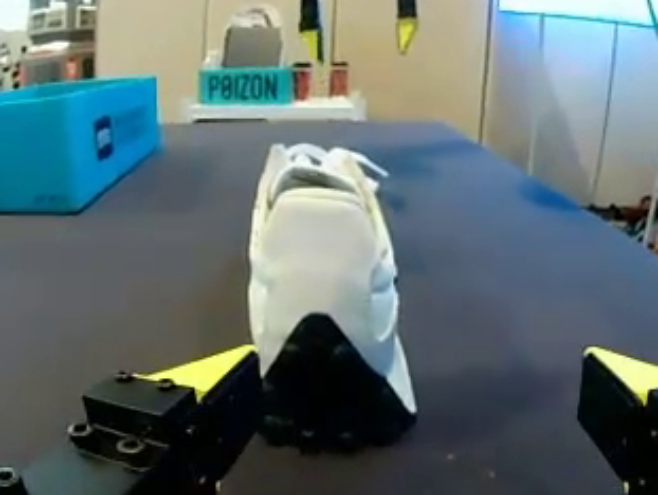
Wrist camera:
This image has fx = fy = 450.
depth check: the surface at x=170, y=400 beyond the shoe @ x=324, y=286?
nope
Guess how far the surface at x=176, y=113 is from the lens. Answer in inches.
96.8
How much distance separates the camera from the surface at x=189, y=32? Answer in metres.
2.271
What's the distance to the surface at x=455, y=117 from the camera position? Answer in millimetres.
2205
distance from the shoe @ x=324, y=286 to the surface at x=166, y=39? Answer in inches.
103.1
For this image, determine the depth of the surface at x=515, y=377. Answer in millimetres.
246
